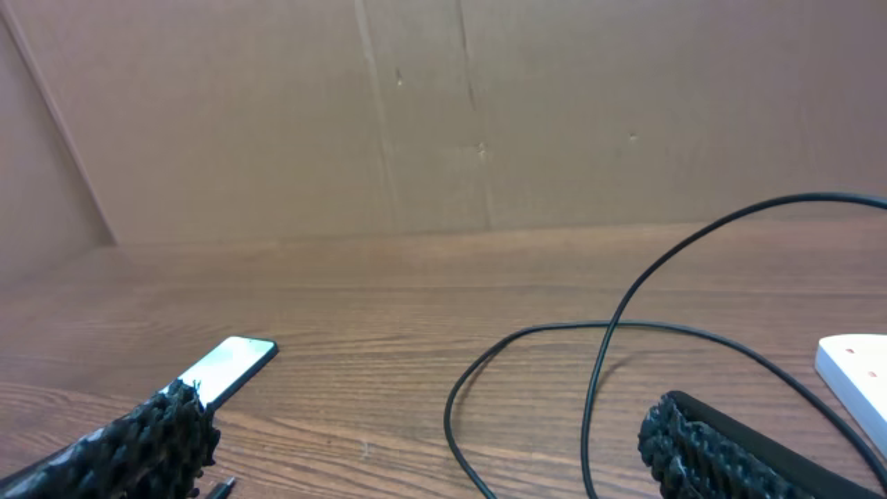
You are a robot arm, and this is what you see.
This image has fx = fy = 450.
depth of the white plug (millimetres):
291
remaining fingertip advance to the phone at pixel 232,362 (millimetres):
288
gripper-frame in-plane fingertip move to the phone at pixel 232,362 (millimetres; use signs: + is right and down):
[-211, 221]
